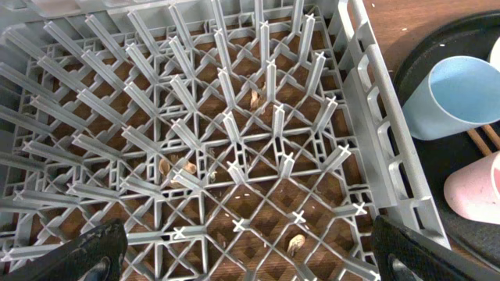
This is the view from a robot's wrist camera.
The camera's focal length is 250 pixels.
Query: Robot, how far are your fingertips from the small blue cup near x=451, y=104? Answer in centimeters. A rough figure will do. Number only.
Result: 32
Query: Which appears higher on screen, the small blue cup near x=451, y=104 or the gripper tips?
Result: the small blue cup near x=451, y=104
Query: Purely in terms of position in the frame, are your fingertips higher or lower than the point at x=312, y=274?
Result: higher
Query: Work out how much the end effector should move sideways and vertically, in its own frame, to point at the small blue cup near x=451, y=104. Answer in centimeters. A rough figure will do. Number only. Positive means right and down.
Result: [24, 2]
